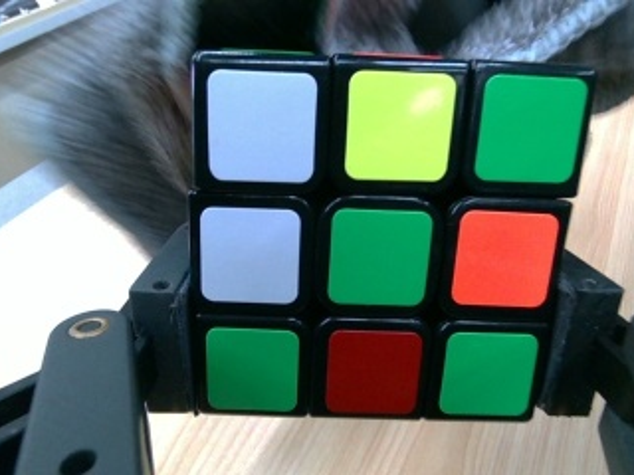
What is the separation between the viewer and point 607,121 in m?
0.334

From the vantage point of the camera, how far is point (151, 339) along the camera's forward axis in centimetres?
7.5

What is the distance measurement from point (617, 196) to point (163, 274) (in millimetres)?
293

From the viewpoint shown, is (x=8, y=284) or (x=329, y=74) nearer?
(x=329, y=74)

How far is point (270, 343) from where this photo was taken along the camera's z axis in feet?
0.260

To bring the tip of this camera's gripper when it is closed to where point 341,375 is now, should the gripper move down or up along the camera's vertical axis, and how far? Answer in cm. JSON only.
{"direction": "down", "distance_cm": 2.4}

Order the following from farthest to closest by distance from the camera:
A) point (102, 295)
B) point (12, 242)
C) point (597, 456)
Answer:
point (12, 242), point (102, 295), point (597, 456)

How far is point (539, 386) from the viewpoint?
0.081m

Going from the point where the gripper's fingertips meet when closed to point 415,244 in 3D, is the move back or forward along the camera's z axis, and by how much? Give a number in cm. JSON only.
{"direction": "back", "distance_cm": 3.7}

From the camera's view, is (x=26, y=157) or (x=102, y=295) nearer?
(x=102, y=295)

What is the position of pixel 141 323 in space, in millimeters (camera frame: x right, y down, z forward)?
(-31, 15, 75)

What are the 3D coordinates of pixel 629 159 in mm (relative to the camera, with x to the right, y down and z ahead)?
(213, -54, 297)

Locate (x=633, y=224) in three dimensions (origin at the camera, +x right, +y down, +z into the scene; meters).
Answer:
(0.184, -0.008, 0.253)

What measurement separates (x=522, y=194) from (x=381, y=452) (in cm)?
15.5

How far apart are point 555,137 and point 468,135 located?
15 millimetres

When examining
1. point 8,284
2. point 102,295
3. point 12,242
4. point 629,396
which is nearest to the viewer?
point 629,396

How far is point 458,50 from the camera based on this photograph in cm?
10.6

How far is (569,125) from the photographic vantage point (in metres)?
0.071

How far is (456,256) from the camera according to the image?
0.247 feet

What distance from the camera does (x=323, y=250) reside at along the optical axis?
75 millimetres

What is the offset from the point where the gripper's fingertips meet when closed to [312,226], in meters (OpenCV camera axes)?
(-0.008, -0.004, -0.037)

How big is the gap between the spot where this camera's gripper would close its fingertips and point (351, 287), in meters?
0.035

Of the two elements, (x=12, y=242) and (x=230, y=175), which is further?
(x=12, y=242)

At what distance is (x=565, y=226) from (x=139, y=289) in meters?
0.075

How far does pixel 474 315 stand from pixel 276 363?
0.037 m

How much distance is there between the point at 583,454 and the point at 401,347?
146 millimetres

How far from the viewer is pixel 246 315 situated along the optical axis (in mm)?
79
